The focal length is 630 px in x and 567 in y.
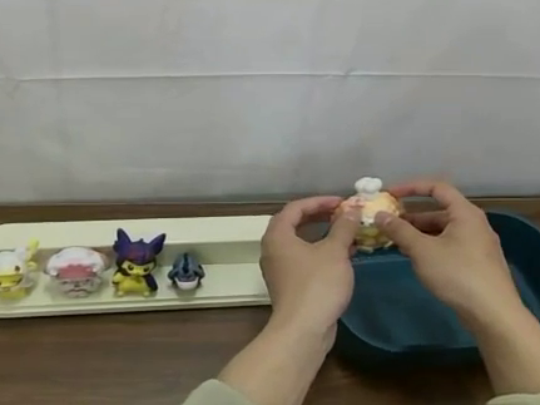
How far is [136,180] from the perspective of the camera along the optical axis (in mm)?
701

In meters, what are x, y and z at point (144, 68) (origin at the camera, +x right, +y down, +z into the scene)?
(-0.123, -0.146, 0.598)

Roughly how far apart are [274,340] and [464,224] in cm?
17.7

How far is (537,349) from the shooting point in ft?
1.414

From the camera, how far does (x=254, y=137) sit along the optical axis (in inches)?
26.88

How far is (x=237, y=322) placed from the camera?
24.74 inches

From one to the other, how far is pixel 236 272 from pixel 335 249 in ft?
0.527

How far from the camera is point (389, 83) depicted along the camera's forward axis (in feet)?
2.193

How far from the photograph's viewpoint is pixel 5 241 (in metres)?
0.562

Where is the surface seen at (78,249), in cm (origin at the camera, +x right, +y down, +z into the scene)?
(-17.3, 4.6, 56.6)

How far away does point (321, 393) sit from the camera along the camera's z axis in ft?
1.927

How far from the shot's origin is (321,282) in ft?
1.541

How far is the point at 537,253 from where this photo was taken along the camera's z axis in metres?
0.670

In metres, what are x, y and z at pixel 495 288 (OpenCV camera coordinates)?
(0.153, 0.064, 0.450)

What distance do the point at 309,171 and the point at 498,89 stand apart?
23.3 cm

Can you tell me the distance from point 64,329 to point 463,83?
0.500 meters
